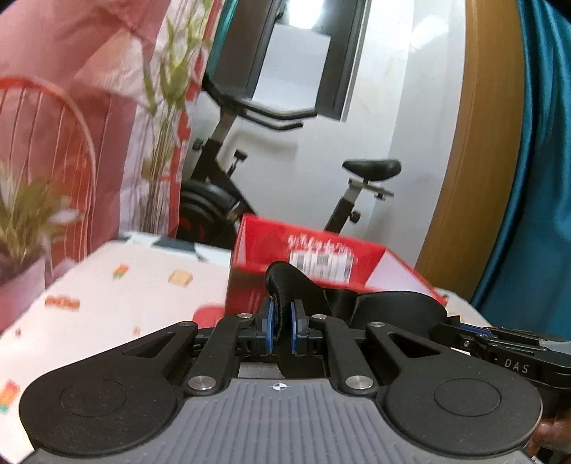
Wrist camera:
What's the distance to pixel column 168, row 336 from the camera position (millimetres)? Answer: 82 millimetres.
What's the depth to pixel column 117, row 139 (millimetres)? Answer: It's about 420 millimetres away.
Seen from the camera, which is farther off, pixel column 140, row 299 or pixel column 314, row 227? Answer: Pixel column 314, row 227, I'd say.
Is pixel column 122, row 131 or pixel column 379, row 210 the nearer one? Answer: Should be pixel column 122, row 131.
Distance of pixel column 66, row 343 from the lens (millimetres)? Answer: I'd say 229 millimetres.
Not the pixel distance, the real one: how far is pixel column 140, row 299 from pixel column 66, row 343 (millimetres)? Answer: ~148 millimetres
